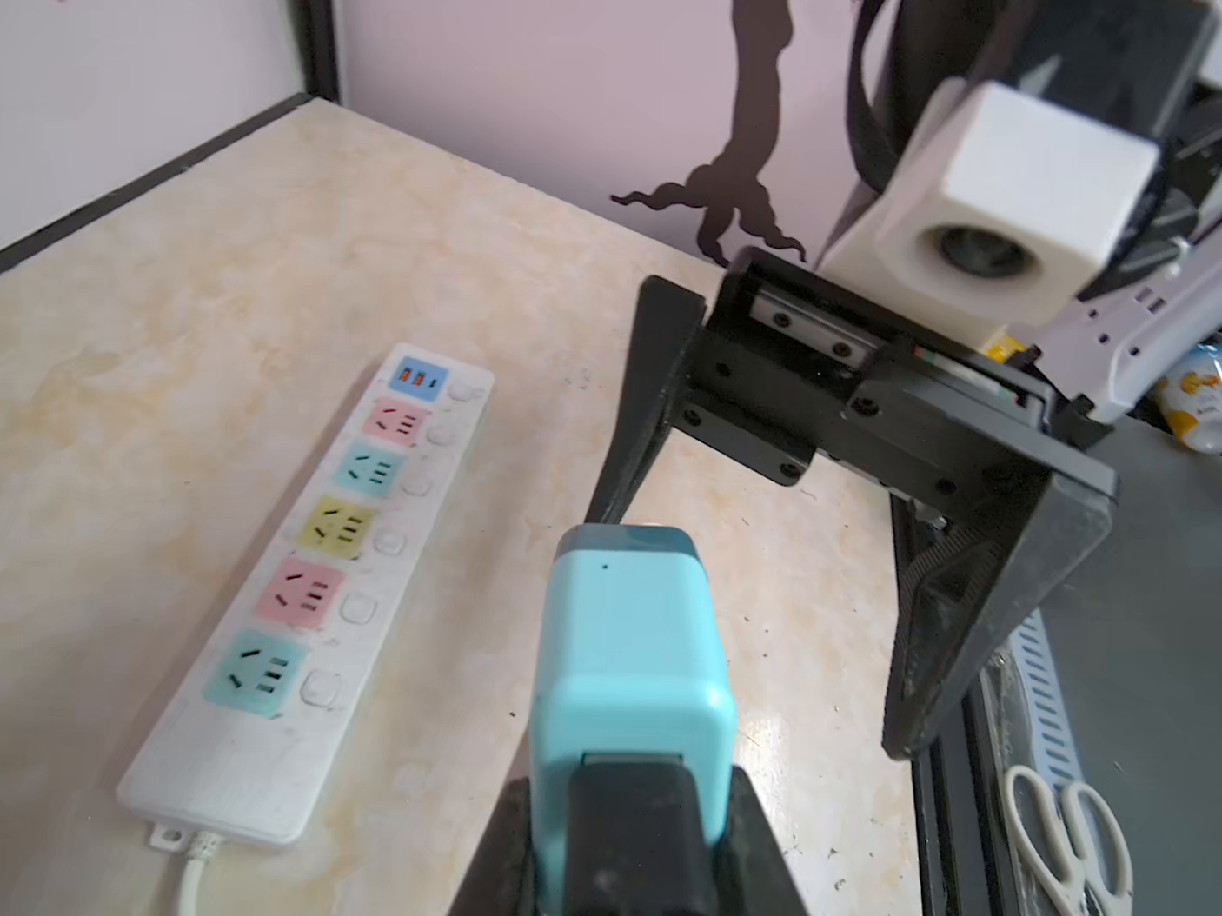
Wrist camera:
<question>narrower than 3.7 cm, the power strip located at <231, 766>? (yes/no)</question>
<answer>no</answer>
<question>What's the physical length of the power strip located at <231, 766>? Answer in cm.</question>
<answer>29.7 cm, roughly.</answer>
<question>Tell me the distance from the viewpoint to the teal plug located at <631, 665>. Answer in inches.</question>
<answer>Looks like 2.9 in.</answer>
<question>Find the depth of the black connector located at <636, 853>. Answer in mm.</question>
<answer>About 62 mm.</answer>
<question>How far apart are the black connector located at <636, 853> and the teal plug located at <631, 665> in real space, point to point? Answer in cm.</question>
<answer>Estimated: 1.9 cm.</answer>
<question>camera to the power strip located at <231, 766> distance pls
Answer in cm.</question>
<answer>I'd say 25.9 cm.</answer>
